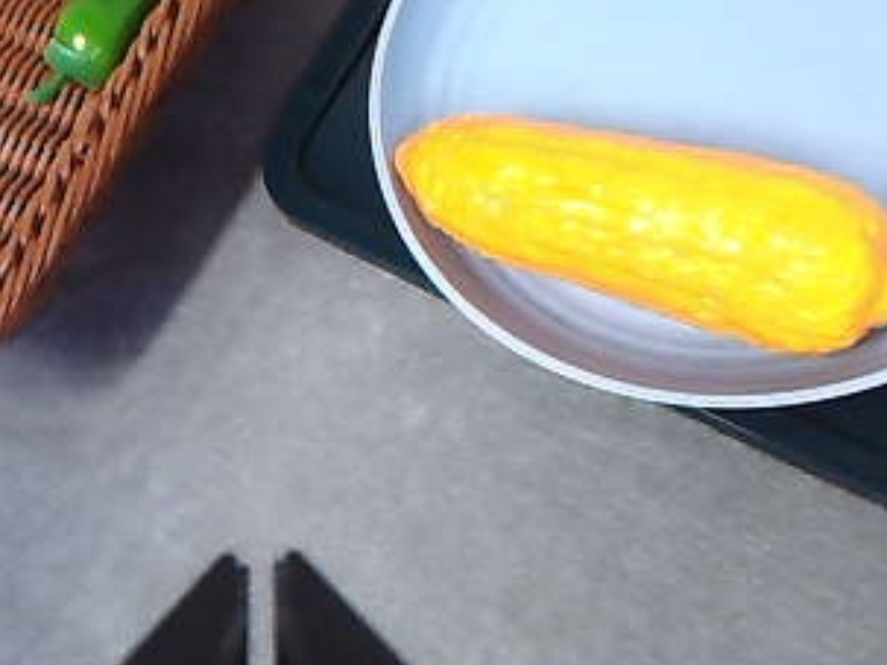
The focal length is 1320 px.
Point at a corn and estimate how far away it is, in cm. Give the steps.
Position in the image: (747, 247)
Opposite edges: (628, 299), (674, 144)
Apparent size = √((674 - 628)² + (299 - 144)²) = 162 px
Actual size ≈ 4.2 cm
Distance from the camera = focal length · actual size / apparent size = 1320 · 4.2 / 162 = 34.2 cm
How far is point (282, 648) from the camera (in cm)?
10.0
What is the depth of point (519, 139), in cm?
36.5
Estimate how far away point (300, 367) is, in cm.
40.6
